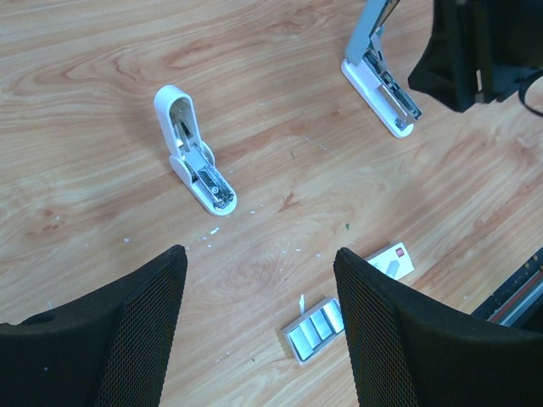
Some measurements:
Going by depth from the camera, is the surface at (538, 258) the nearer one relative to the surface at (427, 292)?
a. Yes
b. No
b

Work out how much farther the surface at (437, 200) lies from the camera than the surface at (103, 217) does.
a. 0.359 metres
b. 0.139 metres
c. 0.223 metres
b

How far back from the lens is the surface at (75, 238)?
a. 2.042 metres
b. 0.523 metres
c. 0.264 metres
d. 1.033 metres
c

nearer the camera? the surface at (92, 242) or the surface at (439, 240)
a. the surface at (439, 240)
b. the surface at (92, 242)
b

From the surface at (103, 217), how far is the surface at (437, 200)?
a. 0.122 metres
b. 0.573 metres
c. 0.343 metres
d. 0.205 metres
c

